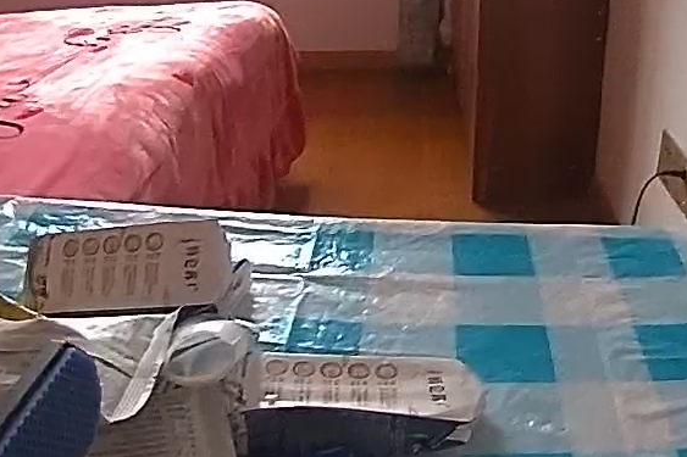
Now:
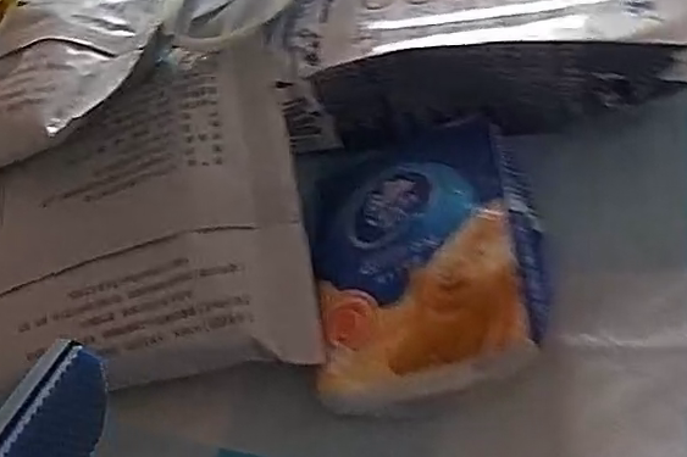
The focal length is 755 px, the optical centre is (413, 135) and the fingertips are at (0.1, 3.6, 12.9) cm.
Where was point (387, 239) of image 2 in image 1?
out of view
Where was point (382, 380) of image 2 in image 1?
out of view
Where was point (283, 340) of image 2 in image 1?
out of view
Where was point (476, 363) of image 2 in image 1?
out of view
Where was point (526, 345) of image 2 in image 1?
out of view
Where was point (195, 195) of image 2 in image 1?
out of view
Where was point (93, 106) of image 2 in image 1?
[134, 409]
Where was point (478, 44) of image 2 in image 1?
[344, 409]
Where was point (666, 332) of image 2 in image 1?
out of view
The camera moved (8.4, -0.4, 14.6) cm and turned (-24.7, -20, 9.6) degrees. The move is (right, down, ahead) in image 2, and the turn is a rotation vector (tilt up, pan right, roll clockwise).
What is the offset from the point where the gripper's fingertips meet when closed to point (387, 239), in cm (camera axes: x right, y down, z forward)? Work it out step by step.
Match in image 1: out of view, so can't triangulate
Depth by eye ≈ 19.0 cm
Right of the camera = (x - centre x) * depth / focal length = (387 - 413) * 19.0 / 755 = -0.7 cm
Down from the camera = (y - centre y) * depth / focal length = (239 - 135) * 19.0 / 755 = 2.6 cm
From the fingertips = (right, down, depth) - fingertips = (-0.7, 2.6, 19.0) - (0.1, 3.6, 12.9) = (-0.8, -1.0, 6.1) cm
Would closing now pinch that exact spot? no
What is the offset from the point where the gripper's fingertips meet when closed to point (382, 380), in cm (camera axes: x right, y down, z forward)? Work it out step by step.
Match in image 1: out of view, so can't triangulate
Depth by eye ≈ 16.6 cm
Right of the camera ≈ -0.7 cm
Down from the camera ≈ 5.6 cm
From the fingertips = (right, down, depth) - fingertips = (-0.7, 5.6, 16.6) - (0.1, 3.6, 12.9) = (-0.8, 2.0, 3.7) cm
Would closing now pinch that exact spot? no
